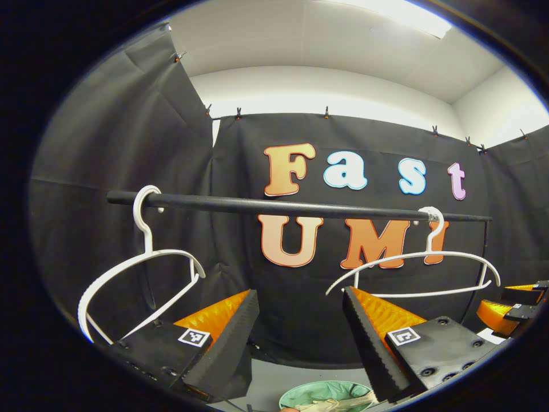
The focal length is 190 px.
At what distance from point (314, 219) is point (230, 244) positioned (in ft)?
1.73

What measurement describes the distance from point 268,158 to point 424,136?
1117mm

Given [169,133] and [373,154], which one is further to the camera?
[373,154]

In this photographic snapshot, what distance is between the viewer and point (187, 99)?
0.70m

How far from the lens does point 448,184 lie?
784mm

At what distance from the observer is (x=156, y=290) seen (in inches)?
21.12

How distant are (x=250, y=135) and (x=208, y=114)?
34.2 centimetres

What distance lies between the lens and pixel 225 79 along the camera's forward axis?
3.932 ft

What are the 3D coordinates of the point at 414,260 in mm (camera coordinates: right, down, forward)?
(801, 366, 784)

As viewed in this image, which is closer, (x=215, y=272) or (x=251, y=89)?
(x=215, y=272)

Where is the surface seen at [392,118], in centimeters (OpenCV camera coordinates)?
(85.1, -76.3, 100.4)

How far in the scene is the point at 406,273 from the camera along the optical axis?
78.4 cm

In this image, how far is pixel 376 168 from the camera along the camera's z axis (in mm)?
925

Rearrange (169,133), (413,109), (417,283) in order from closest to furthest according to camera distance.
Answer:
1. (169,133)
2. (417,283)
3. (413,109)

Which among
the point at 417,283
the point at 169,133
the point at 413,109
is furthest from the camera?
the point at 413,109

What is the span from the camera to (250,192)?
107.5cm

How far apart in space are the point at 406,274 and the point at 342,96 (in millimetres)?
1473

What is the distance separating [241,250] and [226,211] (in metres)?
0.94

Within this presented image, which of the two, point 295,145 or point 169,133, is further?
point 295,145

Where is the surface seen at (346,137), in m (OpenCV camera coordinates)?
(0.436, -0.493, 0.999)

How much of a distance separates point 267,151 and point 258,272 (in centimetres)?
83.0

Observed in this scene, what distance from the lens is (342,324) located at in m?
0.82

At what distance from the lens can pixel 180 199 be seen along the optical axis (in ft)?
0.68
